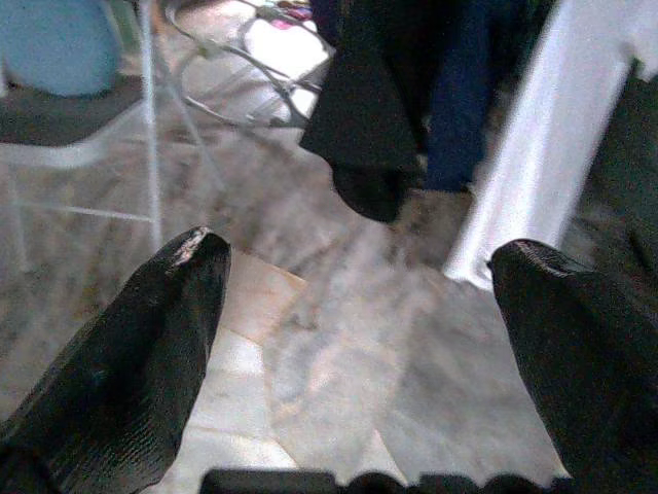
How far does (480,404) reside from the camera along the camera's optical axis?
2.667 feet

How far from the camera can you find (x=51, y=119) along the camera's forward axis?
846 millimetres

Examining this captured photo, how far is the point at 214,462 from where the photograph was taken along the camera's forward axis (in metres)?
0.75

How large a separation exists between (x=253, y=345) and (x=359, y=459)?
0.32m

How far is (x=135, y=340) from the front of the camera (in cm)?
6.0

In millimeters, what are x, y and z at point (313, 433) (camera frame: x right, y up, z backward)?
(-28, -357, -774)

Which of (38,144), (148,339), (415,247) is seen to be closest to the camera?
(148,339)

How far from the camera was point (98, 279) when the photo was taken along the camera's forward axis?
40.23 inches

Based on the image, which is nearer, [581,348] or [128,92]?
[581,348]

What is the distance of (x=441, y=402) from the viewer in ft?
2.67

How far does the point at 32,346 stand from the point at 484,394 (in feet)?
3.13

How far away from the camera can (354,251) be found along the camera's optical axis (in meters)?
1.09

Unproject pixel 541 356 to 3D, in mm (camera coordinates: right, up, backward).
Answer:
(41, -22, -80)

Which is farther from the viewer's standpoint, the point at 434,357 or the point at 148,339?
the point at 434,357

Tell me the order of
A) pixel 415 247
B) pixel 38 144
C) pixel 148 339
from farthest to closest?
pixel 415 247 > pixel 38 144 > pixel 148 339

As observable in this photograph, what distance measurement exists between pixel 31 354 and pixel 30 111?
513 millimetres

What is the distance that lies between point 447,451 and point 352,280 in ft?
1.38

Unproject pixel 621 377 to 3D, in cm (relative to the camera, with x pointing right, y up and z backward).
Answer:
(4.2, -2.0, -6.0)

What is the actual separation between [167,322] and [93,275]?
3.675 feet

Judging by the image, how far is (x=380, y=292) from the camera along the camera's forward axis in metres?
0.99

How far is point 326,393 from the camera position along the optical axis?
82.4 centimetres

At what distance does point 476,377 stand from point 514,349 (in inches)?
33.08

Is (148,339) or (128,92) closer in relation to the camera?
(148,339)
